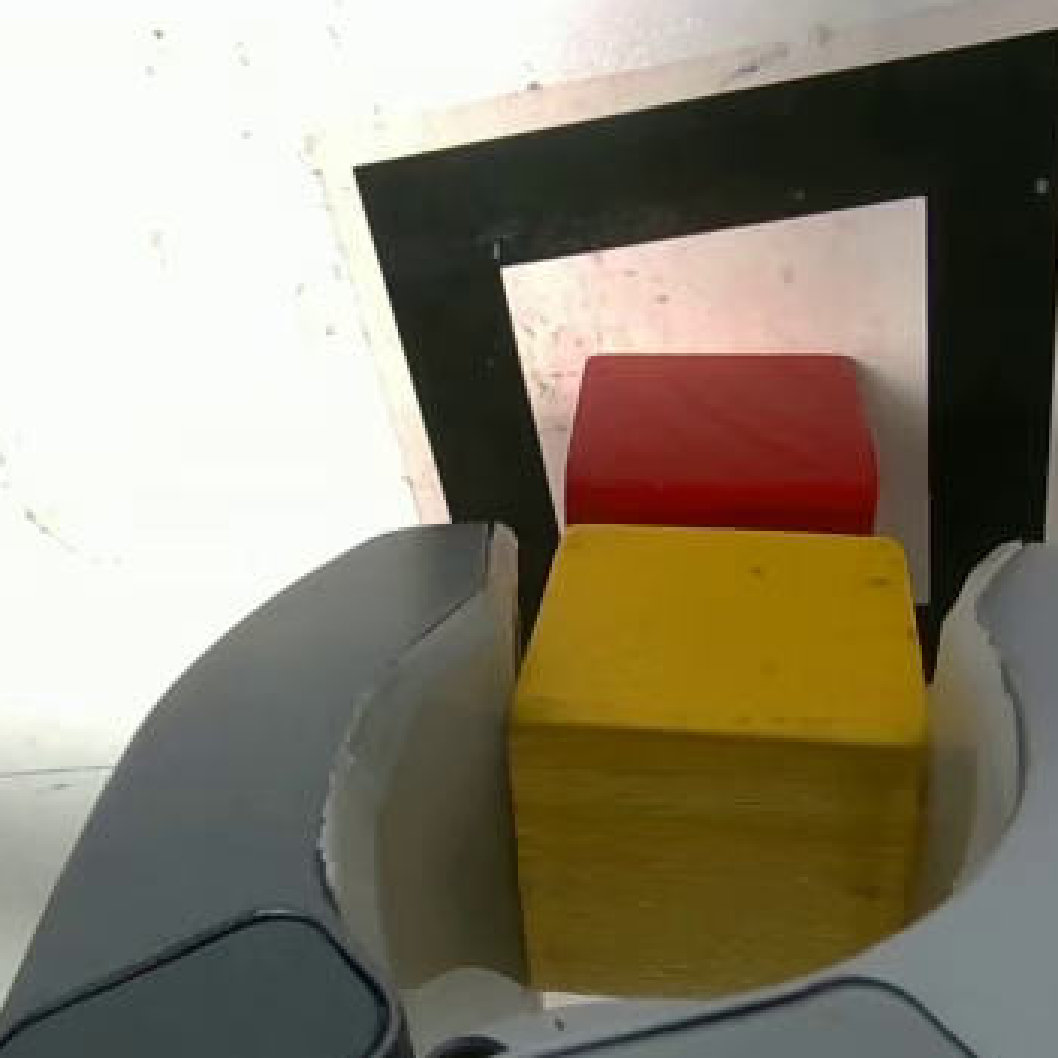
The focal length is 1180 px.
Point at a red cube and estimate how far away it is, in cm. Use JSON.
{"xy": [709, 441], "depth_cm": 16.0}
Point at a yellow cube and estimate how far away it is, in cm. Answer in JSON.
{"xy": [721, 691], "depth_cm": 11.4}
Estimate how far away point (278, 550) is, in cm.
21.4
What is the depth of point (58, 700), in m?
0.24
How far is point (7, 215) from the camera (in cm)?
18.1
